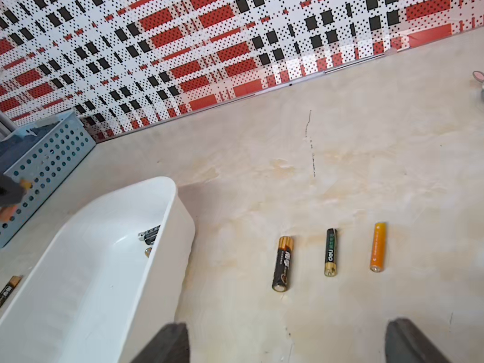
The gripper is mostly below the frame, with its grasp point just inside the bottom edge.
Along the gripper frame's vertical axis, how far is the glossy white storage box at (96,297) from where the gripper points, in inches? Down by 7.6 inches.
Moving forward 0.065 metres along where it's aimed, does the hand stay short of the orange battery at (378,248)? Yes.
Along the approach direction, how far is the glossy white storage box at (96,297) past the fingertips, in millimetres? 193 millimetres.
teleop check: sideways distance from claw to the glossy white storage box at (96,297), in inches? Left by 8.6 inches.
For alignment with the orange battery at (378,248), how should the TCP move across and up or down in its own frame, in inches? Right by 3.2 inches and down by 3.5 inches.
